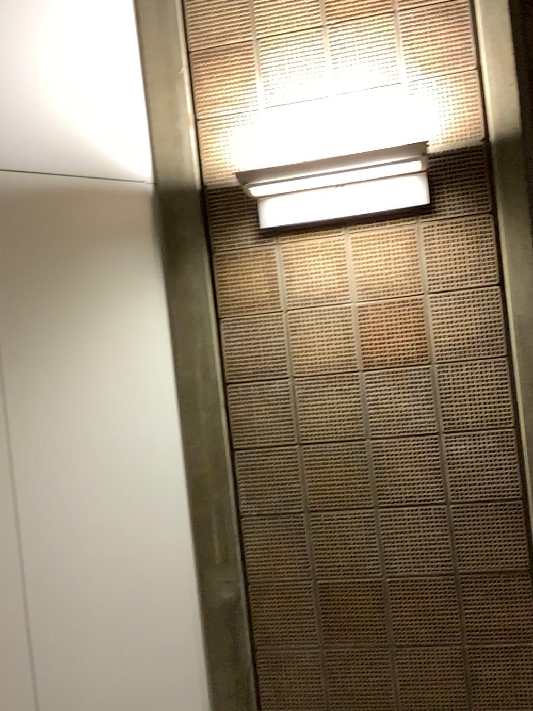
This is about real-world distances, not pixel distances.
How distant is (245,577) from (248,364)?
2.65 feet

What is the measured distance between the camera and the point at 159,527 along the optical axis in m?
3.03

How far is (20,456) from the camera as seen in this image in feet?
8.72

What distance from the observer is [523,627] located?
116 inches

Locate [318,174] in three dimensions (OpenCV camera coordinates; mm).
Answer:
(183, -636, 2913)

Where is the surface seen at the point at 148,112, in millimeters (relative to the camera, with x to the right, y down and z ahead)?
(-444, -913, 3093)

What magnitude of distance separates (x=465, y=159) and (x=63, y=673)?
2.23 meters

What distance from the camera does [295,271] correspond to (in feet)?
10.1

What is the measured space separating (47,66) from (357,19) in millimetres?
1113

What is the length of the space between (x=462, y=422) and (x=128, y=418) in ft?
3.91

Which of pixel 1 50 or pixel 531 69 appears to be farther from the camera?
pixel 531 69

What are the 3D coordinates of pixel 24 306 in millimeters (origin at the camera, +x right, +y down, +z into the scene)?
(-800, -163, 2705)

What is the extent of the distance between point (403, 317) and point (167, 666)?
154cm

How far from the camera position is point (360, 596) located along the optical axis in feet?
10.0

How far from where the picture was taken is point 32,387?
270 centimetres

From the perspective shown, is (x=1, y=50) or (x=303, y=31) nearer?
(x=1, y=50)

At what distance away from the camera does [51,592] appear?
2.70 metres

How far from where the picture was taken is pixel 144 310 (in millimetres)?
3034

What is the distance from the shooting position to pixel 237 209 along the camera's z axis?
10.1 feet

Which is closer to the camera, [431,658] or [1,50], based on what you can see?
[1,50]

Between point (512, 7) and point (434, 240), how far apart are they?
84 cm
